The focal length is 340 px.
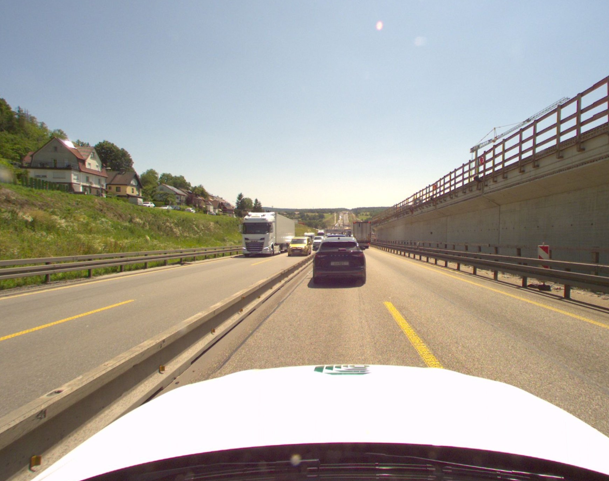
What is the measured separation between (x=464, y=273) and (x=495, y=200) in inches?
276

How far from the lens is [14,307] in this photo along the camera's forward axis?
8.57 metres

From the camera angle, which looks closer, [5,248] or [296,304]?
[296,304]

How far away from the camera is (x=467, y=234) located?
23.9 metres

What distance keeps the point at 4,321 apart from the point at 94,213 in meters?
26.7

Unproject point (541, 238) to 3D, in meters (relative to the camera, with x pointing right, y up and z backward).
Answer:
(11.03, 0.06, -14.73)

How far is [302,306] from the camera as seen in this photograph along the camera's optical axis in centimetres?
776

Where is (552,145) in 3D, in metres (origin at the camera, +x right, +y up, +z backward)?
(9.72, 3.67, -12.35)

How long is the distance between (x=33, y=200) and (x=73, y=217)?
272 centimetres

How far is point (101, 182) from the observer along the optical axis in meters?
81.6

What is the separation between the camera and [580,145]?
34.8 ft

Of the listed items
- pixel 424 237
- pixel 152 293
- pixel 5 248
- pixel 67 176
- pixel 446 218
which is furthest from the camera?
pixel 67 176

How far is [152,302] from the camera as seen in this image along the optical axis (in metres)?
8.83

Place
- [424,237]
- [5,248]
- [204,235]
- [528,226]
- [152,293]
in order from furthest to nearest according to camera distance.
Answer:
[204,235], [424,237], [528,226], [5,248], [152,293]

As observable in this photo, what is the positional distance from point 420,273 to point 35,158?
83.6 meters

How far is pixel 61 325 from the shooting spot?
6664 mm

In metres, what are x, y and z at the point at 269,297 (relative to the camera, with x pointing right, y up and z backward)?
(-0.85, -1.47, -9.09)

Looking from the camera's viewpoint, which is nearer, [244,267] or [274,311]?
[274,311]

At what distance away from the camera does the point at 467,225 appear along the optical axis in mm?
24028

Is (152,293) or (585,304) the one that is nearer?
(585,304)

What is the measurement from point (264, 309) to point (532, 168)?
13.2 m

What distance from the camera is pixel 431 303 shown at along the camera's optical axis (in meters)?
7.67

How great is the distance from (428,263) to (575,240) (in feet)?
27.4
